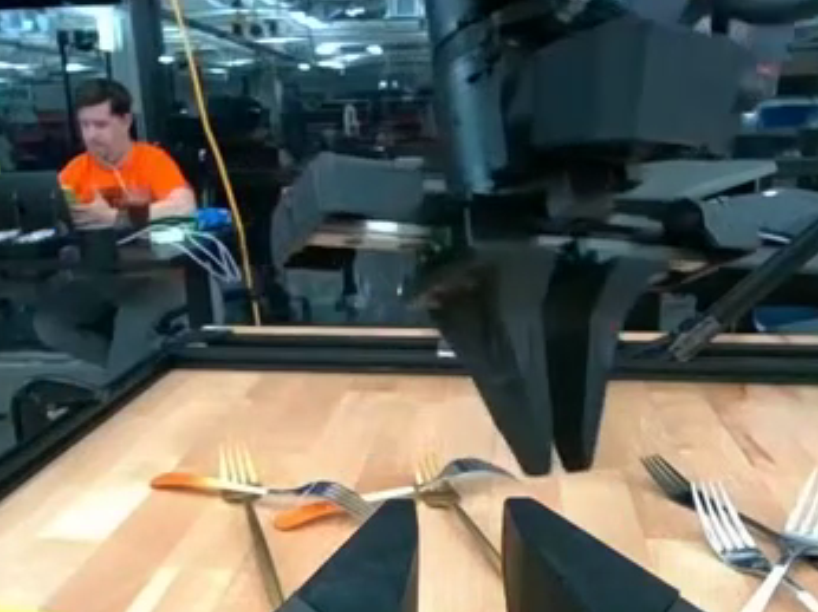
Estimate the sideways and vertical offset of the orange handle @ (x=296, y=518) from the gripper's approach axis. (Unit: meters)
Left: 0.068 meters / down: 0.185 meters
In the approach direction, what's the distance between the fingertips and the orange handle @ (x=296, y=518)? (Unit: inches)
13.3 inches
